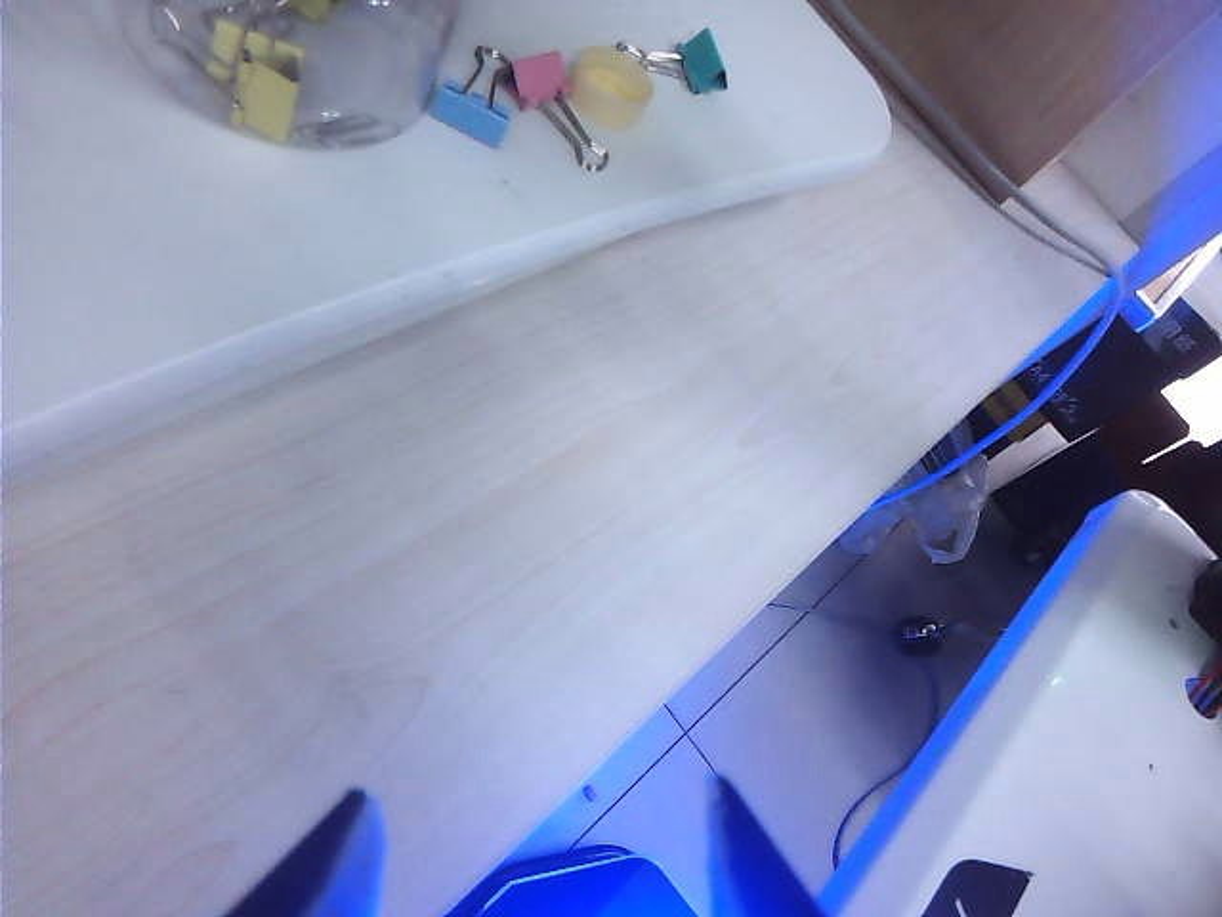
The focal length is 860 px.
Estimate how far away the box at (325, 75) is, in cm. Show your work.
True size ≈ 9.4 cm
Opposite edges: (153, 75), (438, 75)
Size in the image = 438 - 153 = 285 px
Distance = focal length × true size / size in the image = 860 × 9.4 / 285 = 28.4 cm
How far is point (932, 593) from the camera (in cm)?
141.5
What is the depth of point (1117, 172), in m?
0.643
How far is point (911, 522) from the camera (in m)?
1.369
